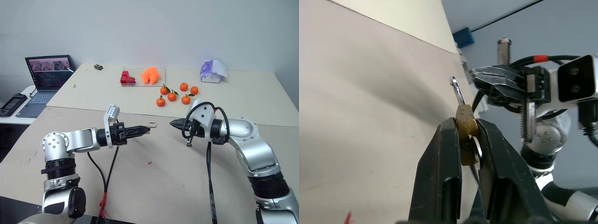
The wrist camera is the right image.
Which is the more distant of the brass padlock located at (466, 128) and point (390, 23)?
point (390, 23)
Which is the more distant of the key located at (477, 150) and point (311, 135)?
point (311, 135)
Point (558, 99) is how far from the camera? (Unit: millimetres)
193 mm
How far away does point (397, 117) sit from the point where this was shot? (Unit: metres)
0.252 m
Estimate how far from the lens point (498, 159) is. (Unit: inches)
2.6 in
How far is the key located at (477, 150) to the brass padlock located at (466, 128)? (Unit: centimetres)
1.4 cm
